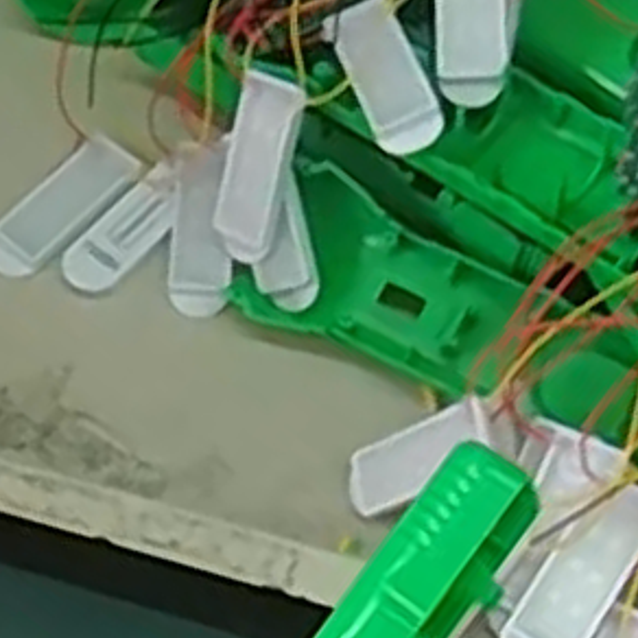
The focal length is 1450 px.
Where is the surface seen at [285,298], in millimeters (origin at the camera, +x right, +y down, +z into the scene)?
(-10, -6, 446)

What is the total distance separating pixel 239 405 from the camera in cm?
43.3

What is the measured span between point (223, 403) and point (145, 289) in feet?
0.153

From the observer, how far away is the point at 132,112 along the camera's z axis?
1.558ft

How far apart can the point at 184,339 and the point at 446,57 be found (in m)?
0.115

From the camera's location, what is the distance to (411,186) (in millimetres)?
444

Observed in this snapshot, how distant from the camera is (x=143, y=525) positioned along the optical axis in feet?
1.305

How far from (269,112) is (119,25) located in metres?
0.072

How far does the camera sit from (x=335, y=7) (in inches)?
17.10

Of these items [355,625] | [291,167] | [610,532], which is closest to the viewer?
[355,625]

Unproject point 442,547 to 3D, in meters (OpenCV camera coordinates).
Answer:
(0.022, 0.041, 0.261)

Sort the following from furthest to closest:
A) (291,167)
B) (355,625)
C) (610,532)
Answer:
(291,167)
(610,532)
(355,625)

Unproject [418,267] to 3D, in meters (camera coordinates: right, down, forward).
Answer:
(0.030, -0.015, 0.445)

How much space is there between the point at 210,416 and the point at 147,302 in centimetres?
4.4

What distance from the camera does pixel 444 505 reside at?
0.264 m

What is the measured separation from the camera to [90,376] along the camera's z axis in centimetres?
44.1

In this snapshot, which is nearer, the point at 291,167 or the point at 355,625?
the point at 355,625

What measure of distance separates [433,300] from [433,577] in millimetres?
191

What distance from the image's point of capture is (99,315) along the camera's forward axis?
1.475ft

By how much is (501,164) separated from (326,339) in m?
0.072

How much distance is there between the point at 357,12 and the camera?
430 millimetres

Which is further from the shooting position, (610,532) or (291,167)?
(291,167)
